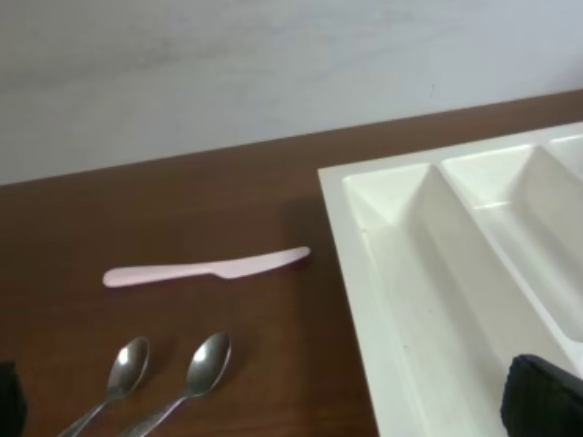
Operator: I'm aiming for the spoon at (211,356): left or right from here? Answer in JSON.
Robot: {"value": "left"}
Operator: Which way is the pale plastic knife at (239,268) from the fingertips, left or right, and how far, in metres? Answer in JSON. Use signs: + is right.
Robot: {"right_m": -0.022}
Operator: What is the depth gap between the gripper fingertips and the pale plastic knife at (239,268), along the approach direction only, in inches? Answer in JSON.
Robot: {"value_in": 10.9}
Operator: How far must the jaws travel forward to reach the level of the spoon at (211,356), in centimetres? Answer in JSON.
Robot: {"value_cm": 17.1}
